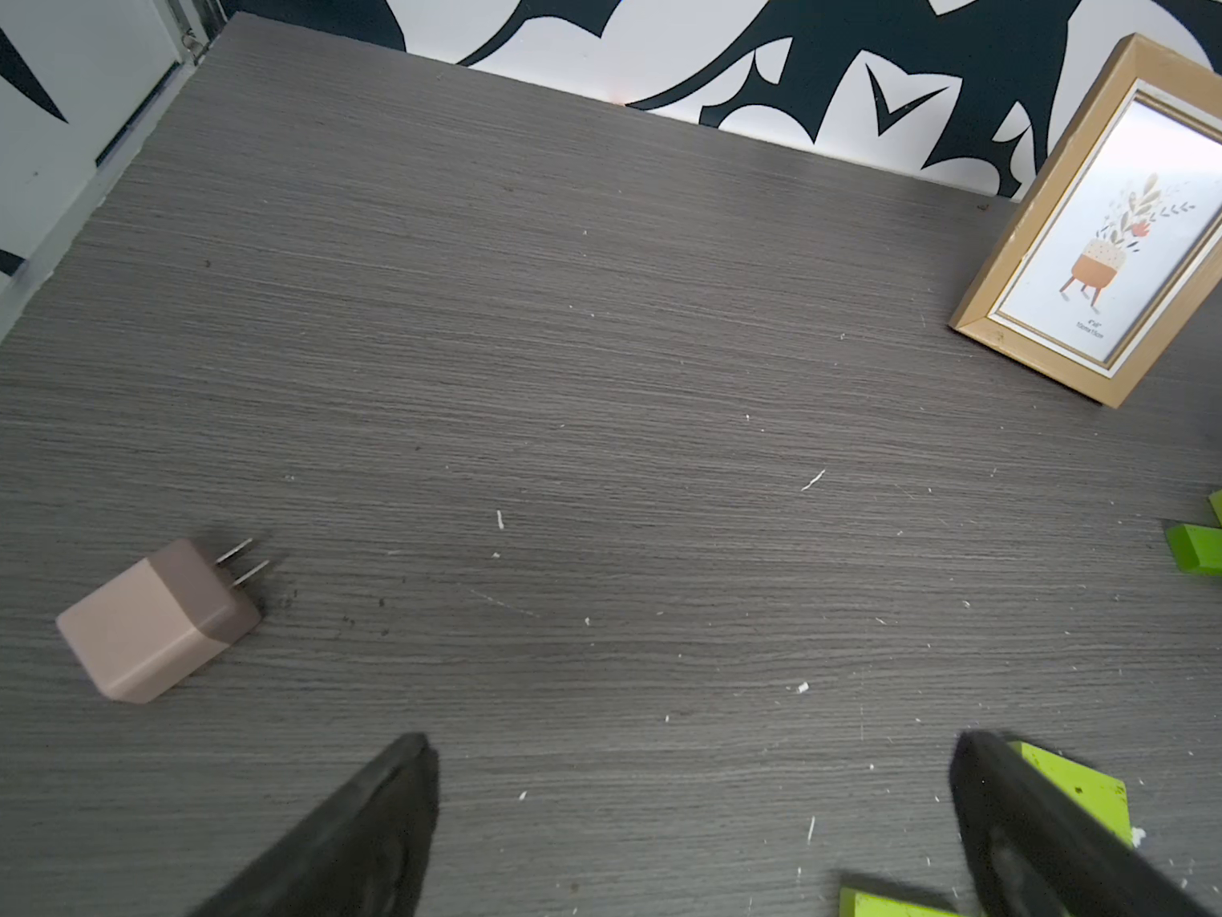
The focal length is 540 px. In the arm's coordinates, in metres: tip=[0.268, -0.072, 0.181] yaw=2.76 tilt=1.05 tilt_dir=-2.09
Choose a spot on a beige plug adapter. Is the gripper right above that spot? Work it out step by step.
Beige plug adapter: pixel (160, 619)
Spot straight below the gripper: (596, 800)
Offset right in the picture: about -0.172 m
Offset up in the picture: about 0.054 m
Picture right, in the arm's axes = (cos(yaw), sin(yaw)) = (cos(2.76), sin(2.76)) = (-0.928, 0.372)
Picture up, in the arm's axes = (-sin(yaw), cos(yaw)) = (-0.372, -0.928)
Move = offset right * picture right + offset up * picture up = -0.172 * (-0.928, 0.372) + 0.054 * (-0.372, -0.928) = (0.140, -0.114) m
Goal = tip + move = (0.268, -0.072) + (0.140, -0.114) = (0.408, -0.186) m
Distance to move = sqrt(0.140^2 + (-0.114)^2) = 0.181 m
Lined up (within 0.02 m)? 0.181 >= 0.02, so no
